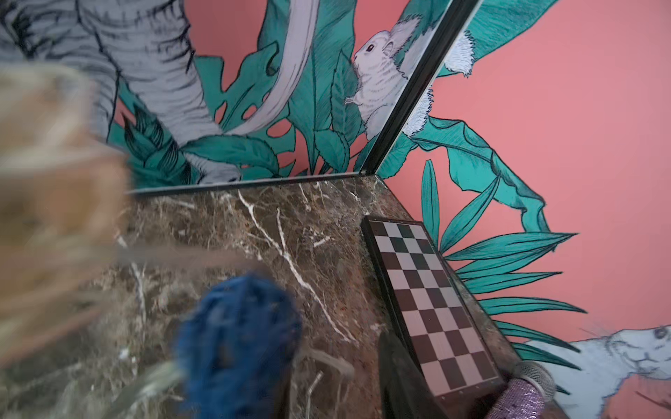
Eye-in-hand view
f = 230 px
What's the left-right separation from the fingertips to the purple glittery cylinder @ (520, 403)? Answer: 248mm to the right
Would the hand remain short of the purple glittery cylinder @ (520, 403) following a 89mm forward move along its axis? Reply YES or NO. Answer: YES
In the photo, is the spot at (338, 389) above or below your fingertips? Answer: Below
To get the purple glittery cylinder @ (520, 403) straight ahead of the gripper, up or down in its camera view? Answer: Down
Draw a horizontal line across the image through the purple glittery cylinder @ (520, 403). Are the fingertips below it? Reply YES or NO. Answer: NO
